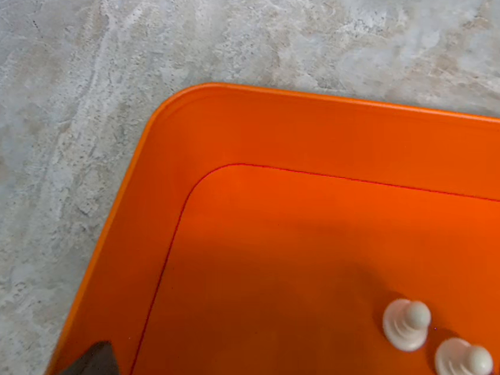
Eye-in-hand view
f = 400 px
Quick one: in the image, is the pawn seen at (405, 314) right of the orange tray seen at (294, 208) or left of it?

right

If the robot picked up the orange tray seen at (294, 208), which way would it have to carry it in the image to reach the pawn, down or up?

down

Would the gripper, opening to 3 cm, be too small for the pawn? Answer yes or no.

no

